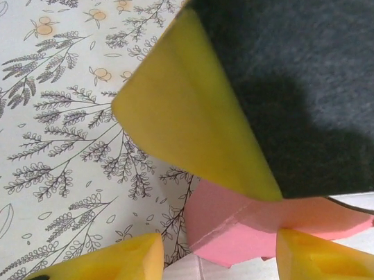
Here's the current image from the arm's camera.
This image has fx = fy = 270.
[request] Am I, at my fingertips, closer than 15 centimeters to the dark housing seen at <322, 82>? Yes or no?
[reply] yes
